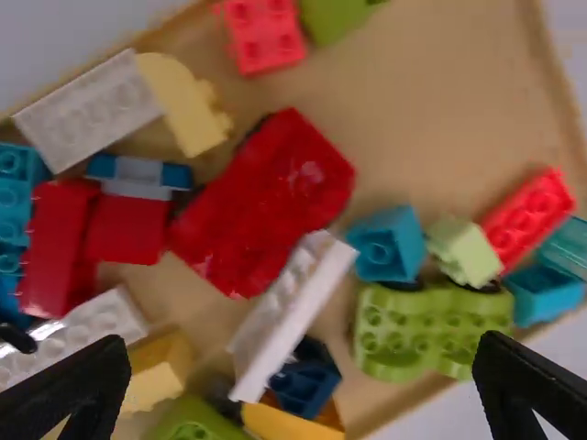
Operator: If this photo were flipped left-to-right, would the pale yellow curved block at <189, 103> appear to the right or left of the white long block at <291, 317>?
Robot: Right.
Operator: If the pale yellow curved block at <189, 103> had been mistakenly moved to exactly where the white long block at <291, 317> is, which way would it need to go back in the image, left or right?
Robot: Left.
